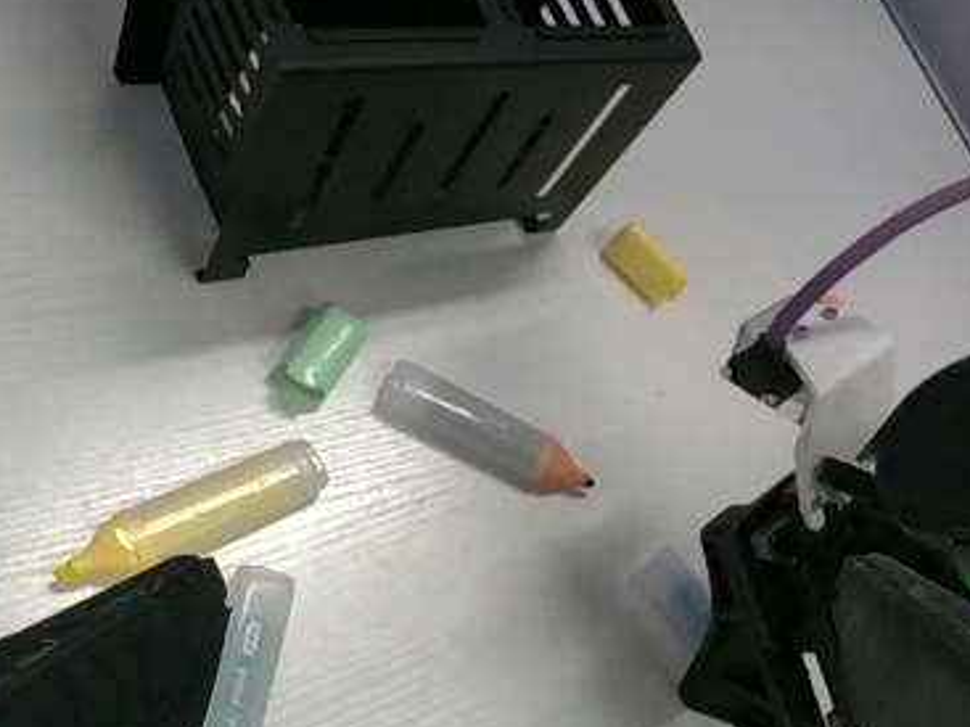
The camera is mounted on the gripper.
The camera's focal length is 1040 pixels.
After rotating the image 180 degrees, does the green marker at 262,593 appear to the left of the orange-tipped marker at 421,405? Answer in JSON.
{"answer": "no"}

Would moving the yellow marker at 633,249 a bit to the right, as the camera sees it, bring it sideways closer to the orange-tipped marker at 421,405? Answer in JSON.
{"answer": "no"}

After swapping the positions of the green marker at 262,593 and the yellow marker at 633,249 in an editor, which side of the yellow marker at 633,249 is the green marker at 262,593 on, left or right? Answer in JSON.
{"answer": "right"}

